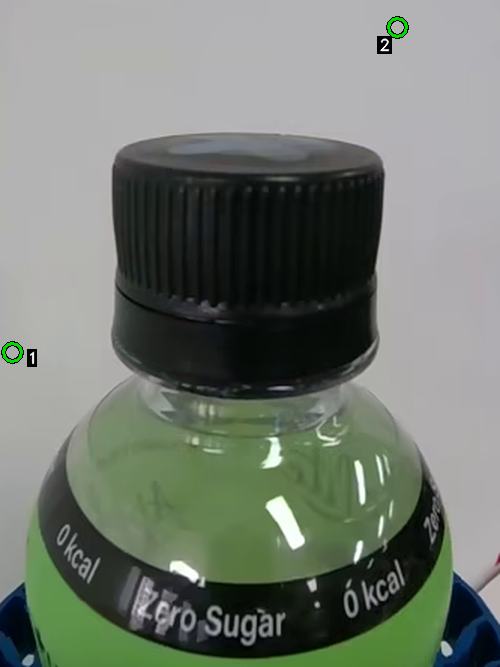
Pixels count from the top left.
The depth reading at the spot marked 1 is 235 millimeters.
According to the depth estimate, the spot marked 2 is 313 millimeters from the camera.
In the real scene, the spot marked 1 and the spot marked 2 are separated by 250 millimeters, point to point.
